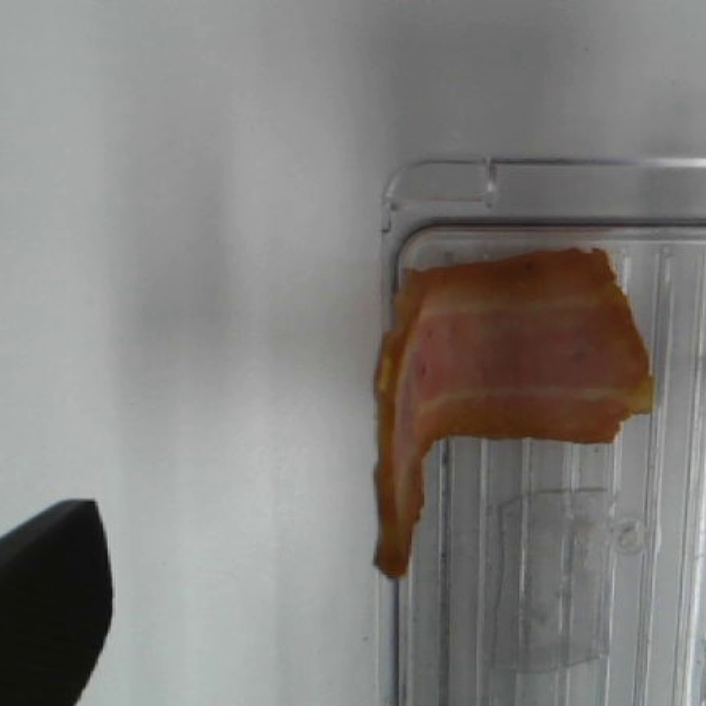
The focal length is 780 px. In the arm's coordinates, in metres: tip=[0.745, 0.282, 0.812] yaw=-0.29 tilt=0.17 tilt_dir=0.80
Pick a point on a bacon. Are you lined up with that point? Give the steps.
Bacon: at (521, 347)
Going straight down, the gripper lands at: (417, 550)
Gap right in the picture ≈ 0.033 m
Gap up in the picture ≈ 0.015 m
Picture right, in the arm's axes = (cos(yaw), sin(yaw)) = (cos(-0.29), sin(-0.29)) = (0.958, -0.286)
Picture up, in the arm's axes = (-sin(yaw), cos(yaw)) = (0.286, 0.958)
Move = gap right × picture right + gap up × picture up = 0.033 × (0.958, -0.286) + 0.015 × (0.286, 0.958) = (0.036, 0.005) m
New position = tip + move = (0.745, 0.282) + (0.036, 0.005) = (0.781, 0.287) m
Length of the move = √(0.036² + 0.005²) = 0.036 m
Lined up (within 0.02 m)? 0.036 ≥ 0.02, so no
